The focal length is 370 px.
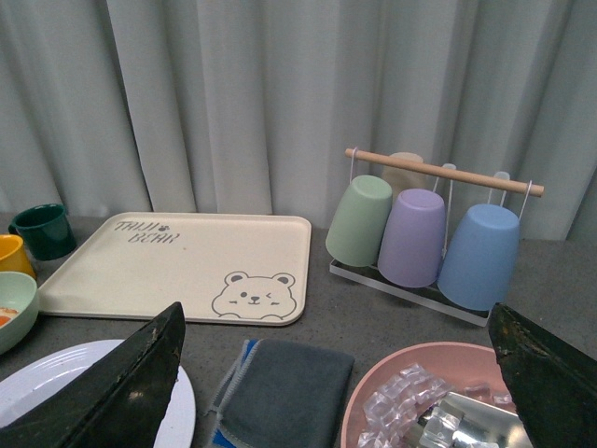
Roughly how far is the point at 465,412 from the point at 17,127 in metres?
0.780

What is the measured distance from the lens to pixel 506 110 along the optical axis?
0.560 meters

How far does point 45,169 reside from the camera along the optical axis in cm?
69.5

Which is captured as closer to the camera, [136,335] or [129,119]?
[136,335]

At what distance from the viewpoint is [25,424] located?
6.1 cm

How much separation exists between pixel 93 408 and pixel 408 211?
0.399 metres

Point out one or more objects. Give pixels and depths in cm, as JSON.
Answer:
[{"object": "cup rack", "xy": [465, 175], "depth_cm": 46.7}, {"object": "pink bowl", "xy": [429, 400], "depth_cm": 29.4}]

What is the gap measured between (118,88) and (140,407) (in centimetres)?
63.4

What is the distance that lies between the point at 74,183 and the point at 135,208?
0.431 ft

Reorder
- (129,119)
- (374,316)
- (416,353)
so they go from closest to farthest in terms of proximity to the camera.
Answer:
(416,353) → (374,316) → (129,119)

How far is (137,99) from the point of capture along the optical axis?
573 mm

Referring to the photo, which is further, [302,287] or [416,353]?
[302,287]

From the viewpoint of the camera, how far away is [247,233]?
0.670m

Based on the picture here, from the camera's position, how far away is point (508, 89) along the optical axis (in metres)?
0.549

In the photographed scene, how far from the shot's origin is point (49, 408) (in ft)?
0.210

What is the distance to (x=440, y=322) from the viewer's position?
48.3 cm

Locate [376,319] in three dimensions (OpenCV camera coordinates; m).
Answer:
(0.102, 0.120, 0.487)

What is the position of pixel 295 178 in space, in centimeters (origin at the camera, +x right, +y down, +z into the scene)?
(-0.6, -8.9, 66.3)
